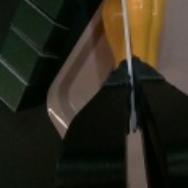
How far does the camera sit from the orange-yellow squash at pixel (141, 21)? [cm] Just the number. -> 21
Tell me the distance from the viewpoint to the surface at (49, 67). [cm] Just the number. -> 25
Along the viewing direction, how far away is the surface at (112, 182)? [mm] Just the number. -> 74
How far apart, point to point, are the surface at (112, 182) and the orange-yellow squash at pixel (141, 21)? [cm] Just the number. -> 15
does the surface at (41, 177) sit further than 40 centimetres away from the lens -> Nope
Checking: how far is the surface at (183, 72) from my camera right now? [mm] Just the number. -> 227
